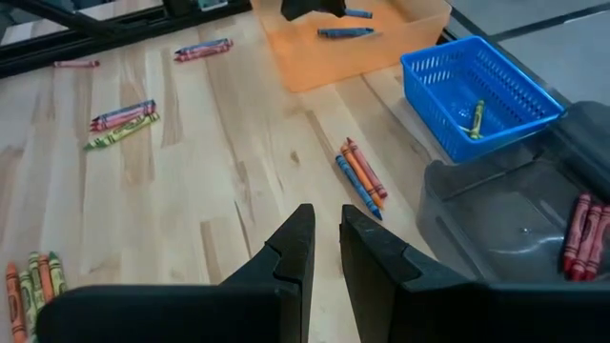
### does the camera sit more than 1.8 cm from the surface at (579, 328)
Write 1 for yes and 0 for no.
1

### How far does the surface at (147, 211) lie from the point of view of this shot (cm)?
The depth is 35.5 cm.

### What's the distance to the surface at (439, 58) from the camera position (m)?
0.399 m or so.

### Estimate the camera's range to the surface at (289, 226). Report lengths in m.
Somewhere near 0.086 m.

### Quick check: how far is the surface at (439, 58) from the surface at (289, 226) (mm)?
They're about 394 mm apart.

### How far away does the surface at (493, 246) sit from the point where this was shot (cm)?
I'd estimate 29.7 cm.

